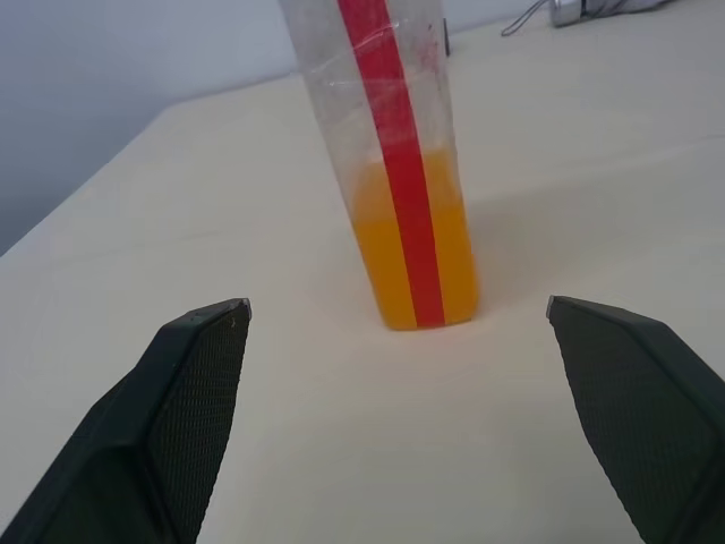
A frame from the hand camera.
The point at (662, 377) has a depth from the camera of 0.065 m.
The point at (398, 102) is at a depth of 0.132 m.
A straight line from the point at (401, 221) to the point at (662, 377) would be 0.098 m long.
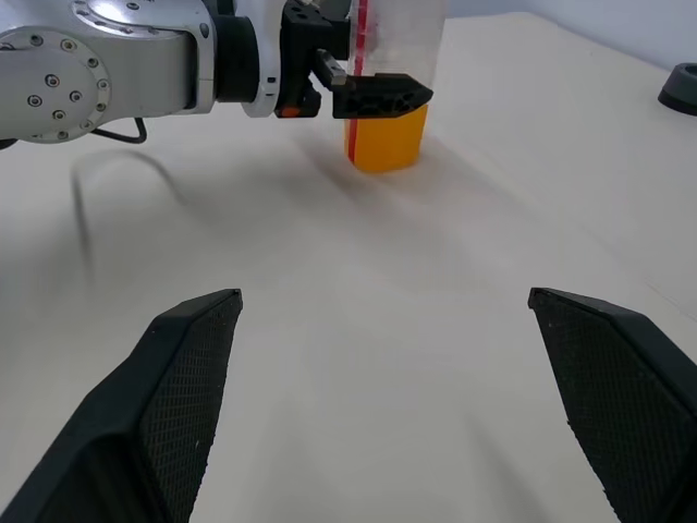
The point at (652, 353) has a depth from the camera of 0.067 m.
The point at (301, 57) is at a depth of 0.250 m.
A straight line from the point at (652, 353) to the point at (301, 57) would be 0.239 m long.
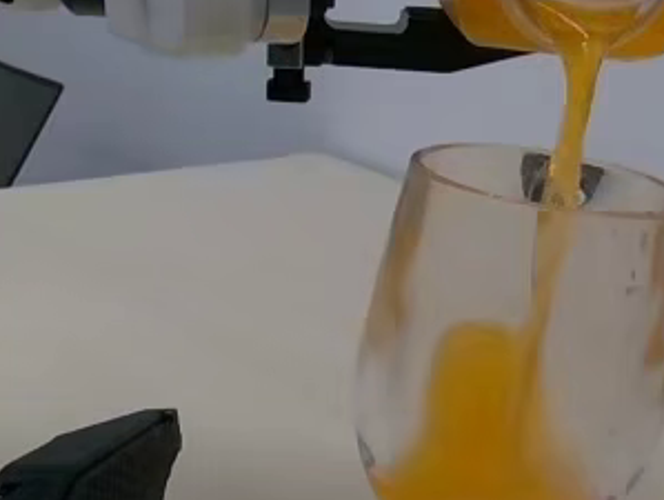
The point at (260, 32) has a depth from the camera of 0.187 m.
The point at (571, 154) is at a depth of 0.183 m.
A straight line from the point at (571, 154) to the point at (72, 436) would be 0.126 m long.
